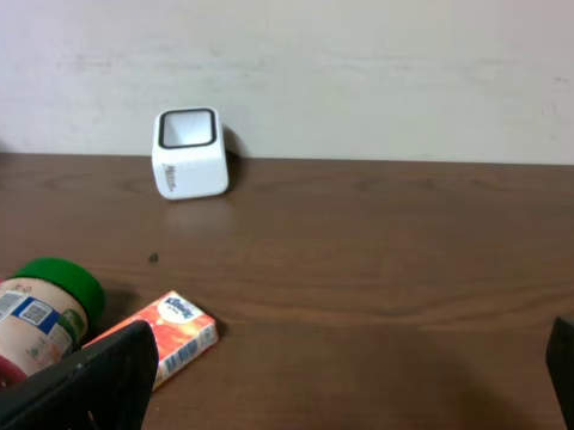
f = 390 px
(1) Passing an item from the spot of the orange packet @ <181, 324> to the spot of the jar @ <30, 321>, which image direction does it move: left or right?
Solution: Left.
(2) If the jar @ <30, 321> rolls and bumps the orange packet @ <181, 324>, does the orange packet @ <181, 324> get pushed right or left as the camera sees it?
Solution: Right.
